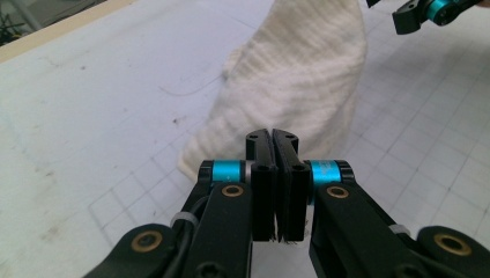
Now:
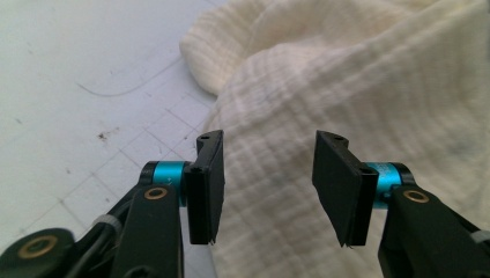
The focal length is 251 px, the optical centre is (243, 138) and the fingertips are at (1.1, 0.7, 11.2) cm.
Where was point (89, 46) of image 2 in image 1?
[166, 61]
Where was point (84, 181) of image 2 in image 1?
[165, 148]
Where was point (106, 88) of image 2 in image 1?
[178, 90]
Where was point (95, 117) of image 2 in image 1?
[171, 109]
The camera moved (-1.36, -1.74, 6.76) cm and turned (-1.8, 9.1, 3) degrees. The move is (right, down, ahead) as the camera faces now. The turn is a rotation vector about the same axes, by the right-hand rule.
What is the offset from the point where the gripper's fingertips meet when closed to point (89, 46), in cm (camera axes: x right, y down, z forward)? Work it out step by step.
Same point in image 1: (166, 61)
Lens distortion: small
Corrected for the turn = (166, 61) rotated by (1.8, -9.1, -3) degrees = (114, 52)
Disparity in x = 114 − 89 = 25 px
Pixels from centre = 114 − 243 = -129 px
Depth = (focal length × move right − pixels from centre × move ahead) / disparity = (251 × (-1.36) − (-129) × 6.76) / 25 = (-341.36 − (-872.04)) / 25 = 530.68 / 25 = 21.2 cm
Right of the camera ≈ -13.2 cm
Down from the camera ≈ -7.8 cm
From the fingertips = (right, down, depth) − fingertips = (-13.2, -7.8, 21.2) − (1.1, 0.7, 11.2) = (-14.3, -8.5, 10.0) cm
Would the fingertips close on that exact spot? no
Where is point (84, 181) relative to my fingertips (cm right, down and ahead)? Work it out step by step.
Same point in image 1: (165, 148)
Lens distortion: small
Corrected for the turn = (165, 148) rotated by (1.8, -9.1, -3) degrees = (119, 146)
Disparity in x = 119 − 84 = 35 px
Pixels from centre = 119 − 243 = -124 px
Depth = (focal length × move right − pixels from centre × move ahead) / disparity = (251 × (-1.36) − (-124) × 6.76) / 35 = (-341.36 − (-838.24)) / 35 = 496.88 / 35 = 14.2 cm
Right of the camera = (x − centre x) × depth / focal length = (84 − 243) × 14.2 / 251 = -9.0 cm
Down from the camera = (y − centre y) × depth / focal length = (181 − 138) × 14.2 / 251 = 2.4 cm
From the fingertips = (right, down, depth) − fingertips = (-9.0, 2.4, 14.2) − (1.1, 0.7, 11.2) = (-10.1, 1.7, 3.0) cm
Would the fingertips close on that exact spot? no
